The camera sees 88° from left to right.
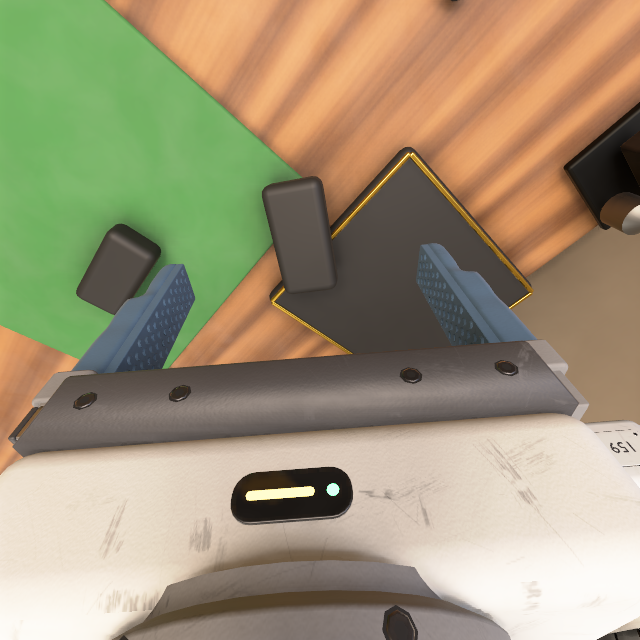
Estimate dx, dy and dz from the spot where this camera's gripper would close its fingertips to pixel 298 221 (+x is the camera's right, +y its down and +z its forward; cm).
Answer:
(-1.0, -6.0, 11.9)

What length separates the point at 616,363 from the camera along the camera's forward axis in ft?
2.931

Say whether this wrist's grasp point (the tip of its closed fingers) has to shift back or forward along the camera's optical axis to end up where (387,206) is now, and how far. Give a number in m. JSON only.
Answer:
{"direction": "forward", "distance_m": 0.136}

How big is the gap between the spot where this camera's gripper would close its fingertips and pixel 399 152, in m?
0.182

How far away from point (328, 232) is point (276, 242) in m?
0.047

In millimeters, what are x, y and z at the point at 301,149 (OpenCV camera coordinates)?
(-16, -146, 285)

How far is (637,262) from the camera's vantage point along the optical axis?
0.985m

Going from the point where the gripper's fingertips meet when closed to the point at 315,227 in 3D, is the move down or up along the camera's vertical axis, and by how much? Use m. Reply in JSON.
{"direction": "up", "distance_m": 0.055}

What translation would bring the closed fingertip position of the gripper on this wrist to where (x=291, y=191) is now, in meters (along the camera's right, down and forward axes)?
(-0.015, -0.081, 0.108)

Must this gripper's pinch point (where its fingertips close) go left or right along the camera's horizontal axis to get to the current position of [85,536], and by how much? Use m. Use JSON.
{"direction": "left", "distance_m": 0.027}

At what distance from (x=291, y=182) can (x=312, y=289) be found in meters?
0.094

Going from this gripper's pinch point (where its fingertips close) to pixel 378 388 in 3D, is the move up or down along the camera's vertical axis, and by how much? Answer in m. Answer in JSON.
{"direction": "down", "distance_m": 0.038}

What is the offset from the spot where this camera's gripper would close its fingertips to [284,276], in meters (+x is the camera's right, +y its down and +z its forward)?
(-0.025, -0.017, 0.146)

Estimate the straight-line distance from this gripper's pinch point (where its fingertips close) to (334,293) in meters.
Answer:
0.190

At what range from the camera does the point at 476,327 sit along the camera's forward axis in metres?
0.105

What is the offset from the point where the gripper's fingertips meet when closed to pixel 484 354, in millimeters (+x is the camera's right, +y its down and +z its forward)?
(45, 31, -86)

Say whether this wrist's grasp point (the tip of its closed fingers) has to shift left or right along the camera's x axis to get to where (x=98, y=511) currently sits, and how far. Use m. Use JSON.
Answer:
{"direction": "left", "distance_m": 0.027}

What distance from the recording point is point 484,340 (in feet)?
0.331

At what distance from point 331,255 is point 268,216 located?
0.209 ft

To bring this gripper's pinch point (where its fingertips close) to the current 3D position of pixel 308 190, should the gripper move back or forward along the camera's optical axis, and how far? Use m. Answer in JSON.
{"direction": "forward", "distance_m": 0.106}
